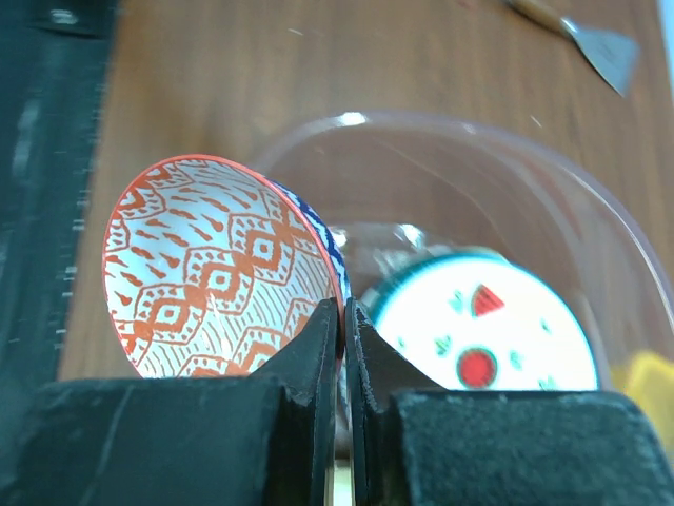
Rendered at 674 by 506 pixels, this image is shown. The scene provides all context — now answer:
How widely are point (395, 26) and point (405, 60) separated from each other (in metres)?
0.048

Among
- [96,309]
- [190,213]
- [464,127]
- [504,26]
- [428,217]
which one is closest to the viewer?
[190,213]

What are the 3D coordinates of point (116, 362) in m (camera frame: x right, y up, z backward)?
(-0.213, -0.095, -0.382)

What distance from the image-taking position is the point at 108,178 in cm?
41.6

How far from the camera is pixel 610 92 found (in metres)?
0.532

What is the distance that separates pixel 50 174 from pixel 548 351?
1.653 ft

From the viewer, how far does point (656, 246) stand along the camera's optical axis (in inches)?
19.44

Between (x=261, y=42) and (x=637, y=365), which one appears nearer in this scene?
(x=637, y=365)

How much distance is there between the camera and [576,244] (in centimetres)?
45.3

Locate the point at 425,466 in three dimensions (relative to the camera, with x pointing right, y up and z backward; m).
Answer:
(0.006, -0.015, -0.030)

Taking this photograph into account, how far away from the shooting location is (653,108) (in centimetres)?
53.7

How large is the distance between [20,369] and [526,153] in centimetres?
46.7

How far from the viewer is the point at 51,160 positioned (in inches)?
16.03

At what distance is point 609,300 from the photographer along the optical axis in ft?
1.367

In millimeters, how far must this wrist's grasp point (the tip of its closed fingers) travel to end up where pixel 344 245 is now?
288

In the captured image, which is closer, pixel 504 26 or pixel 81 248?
pixel 81 248

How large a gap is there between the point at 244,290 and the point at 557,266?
396 millimetres

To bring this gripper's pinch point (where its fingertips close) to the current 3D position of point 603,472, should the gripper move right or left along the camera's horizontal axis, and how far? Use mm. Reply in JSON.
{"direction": "right", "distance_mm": 20}

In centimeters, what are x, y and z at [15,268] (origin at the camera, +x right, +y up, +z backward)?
(-30.9, -0.8, -38.2)

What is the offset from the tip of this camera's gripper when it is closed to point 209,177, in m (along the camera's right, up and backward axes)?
(-0.051, 0.050, -0.011)

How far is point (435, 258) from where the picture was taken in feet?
1.233

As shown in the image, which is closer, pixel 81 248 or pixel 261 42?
pixel 81 248

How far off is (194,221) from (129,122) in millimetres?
327

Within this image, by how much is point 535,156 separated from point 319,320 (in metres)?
0.263

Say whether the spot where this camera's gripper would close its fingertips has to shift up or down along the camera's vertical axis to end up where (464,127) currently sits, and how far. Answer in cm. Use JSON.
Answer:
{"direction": "up", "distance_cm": 11.6}

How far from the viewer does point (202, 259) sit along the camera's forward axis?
0.185 meters

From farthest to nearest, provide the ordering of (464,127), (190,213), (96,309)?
1. (96,309)
2. (464,127)
3. (190,213)
